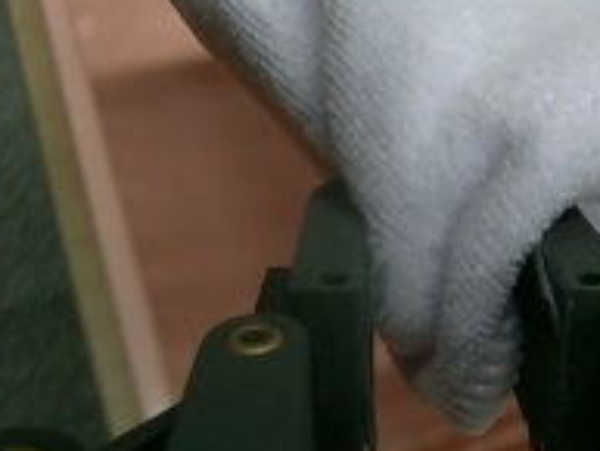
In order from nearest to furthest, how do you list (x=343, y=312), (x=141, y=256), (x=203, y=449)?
1. (x=203, y=449)
2. (x=343, y=312)
3. (x=141, y=256)

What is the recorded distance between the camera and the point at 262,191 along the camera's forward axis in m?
0.25

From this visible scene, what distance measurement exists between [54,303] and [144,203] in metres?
0.71

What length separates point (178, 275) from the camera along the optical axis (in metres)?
0.23

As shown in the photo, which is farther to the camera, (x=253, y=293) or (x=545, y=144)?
(x=253, y=293)

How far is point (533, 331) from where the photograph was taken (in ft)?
0.28

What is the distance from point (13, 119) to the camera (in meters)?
1.02

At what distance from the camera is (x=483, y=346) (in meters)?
0.09

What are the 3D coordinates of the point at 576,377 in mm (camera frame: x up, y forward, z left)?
(-18, 77, -32)

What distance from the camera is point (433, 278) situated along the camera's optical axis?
3.65 inches

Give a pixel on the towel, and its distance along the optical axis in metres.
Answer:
(449, 331), 0.092 metres

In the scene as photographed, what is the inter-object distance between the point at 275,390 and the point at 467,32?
0.08 metres

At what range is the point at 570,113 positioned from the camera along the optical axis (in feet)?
0.28

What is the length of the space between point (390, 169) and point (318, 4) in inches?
1.15

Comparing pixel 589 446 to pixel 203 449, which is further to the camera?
pixel 589 446

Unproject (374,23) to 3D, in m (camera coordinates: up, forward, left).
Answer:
(0.029, 0.094, -0.011)

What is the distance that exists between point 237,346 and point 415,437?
0.17m

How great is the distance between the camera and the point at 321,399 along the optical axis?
0.08 m
